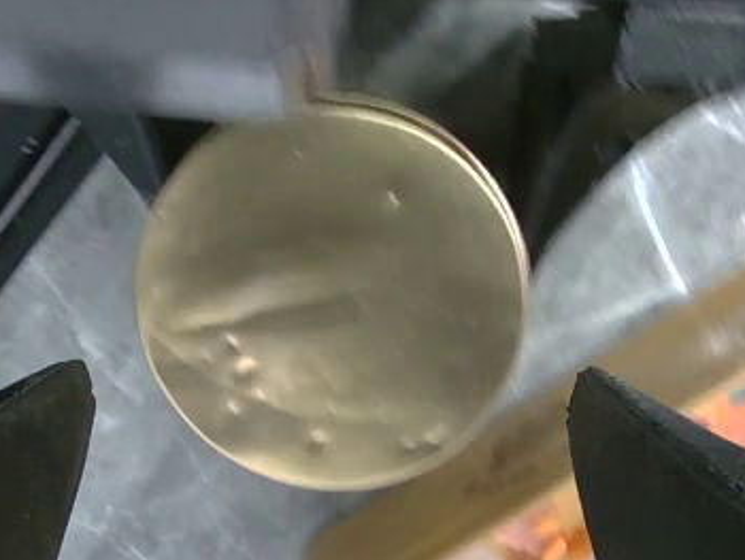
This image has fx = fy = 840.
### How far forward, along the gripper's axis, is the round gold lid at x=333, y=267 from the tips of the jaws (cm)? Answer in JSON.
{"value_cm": 3.2}

